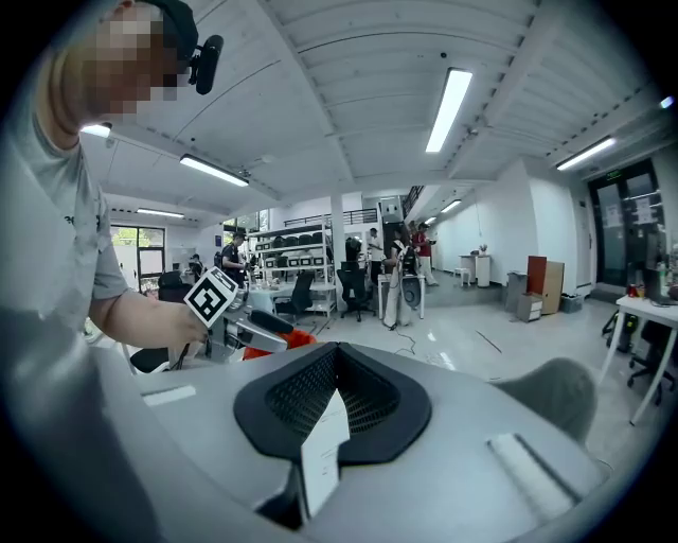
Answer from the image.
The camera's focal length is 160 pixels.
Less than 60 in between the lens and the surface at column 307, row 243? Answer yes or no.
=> No
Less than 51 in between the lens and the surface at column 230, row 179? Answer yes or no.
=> No
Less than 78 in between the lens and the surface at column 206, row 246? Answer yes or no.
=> No
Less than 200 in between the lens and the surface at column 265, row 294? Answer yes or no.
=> Yes
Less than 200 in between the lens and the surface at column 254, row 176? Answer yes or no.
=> Yes
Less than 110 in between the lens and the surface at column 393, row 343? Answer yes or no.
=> Yes
